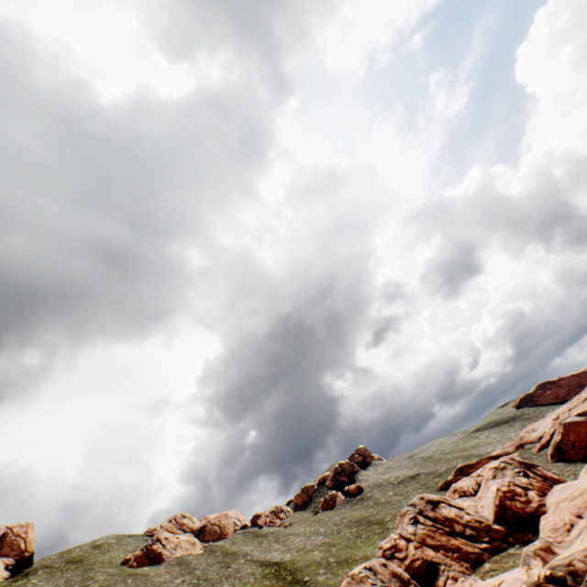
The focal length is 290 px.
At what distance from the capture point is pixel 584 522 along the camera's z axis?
3106cm

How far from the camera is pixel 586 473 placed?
3894 centimetres

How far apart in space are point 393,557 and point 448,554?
6718 mm

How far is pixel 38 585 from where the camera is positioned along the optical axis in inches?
2352

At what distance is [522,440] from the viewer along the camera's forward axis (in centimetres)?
6762

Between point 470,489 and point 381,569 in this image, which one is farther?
point 470,489

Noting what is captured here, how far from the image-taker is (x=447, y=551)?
3622 cm

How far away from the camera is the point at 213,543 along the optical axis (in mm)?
72562

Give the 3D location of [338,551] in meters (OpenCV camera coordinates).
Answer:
(8.06, 45.83, 52.09)

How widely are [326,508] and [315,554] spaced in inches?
1127

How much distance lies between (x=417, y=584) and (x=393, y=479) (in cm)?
5351

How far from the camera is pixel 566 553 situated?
28.3 m

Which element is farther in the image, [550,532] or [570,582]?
[550,532]

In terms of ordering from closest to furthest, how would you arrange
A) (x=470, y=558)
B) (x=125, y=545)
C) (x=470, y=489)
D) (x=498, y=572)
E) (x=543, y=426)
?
(x=498, y=572) < (x=470, y=558) < (x=470, y=489) < (x=543, y=426) < (x=125, y=545)

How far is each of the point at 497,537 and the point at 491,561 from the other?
3588 mm

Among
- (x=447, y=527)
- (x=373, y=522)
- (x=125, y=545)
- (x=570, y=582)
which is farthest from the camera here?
(x=125, y=545)

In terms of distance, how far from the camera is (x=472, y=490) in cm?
5169

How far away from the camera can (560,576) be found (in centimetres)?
2498

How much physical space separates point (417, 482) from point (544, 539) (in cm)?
4494

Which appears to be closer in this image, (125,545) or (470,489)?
(470,489)

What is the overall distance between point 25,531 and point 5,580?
1201 cm

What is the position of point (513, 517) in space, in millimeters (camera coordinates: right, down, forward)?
(28698, 29297, 38344)

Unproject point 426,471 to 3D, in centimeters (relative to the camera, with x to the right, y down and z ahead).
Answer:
(3387, 4559, 7500)
